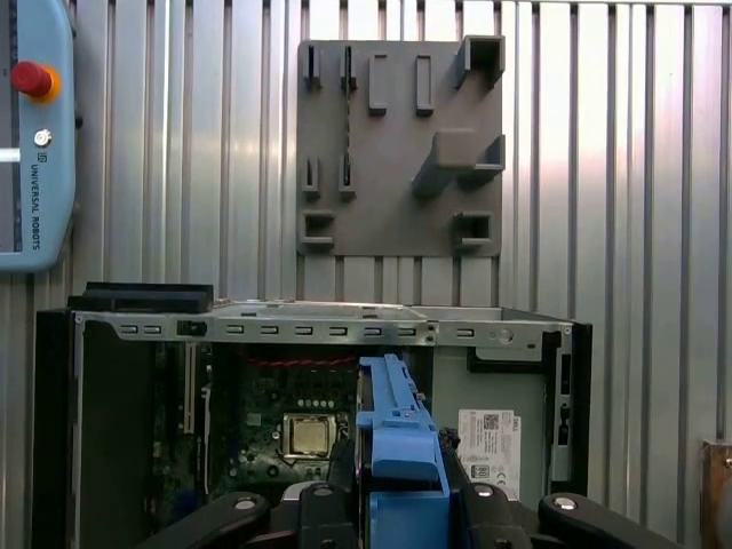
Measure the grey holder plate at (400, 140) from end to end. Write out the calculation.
Actual span ~ 21.3 cm
Endpoints: (400, 42), (400, 255)
Span in the image = 255 - 42 = 213 px
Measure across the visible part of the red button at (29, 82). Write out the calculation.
Actual span ~ 2.9 cm
Endpoints: (25, 93), (38, 64)
Span in the image = sqrt((38 - 25)**2 + (93 - 64)**2) = 32 px
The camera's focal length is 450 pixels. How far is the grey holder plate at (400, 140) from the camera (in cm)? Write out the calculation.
Distance from the camera = focal length * actual span / span in the image = 450 * 21.3 / 213 = 45.0 cm
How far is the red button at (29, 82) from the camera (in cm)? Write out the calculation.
Distance from the camera = focal length * actual span / span in the image = 450 * 2.9 / 32 = 40.8 cm
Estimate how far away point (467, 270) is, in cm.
46.1
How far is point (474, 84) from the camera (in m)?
0.454
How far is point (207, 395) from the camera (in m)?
0.377
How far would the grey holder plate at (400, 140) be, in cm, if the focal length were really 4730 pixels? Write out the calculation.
Distance from the camera = focal length * actual span / span in the image = 4730 * 21.3 / 213 = 473.0 cm
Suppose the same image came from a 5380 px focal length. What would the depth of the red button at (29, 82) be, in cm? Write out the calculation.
Distance from the camera = focal length * actual span / span in the image = 5380 * 2.9 / 32 = 487.6 cm
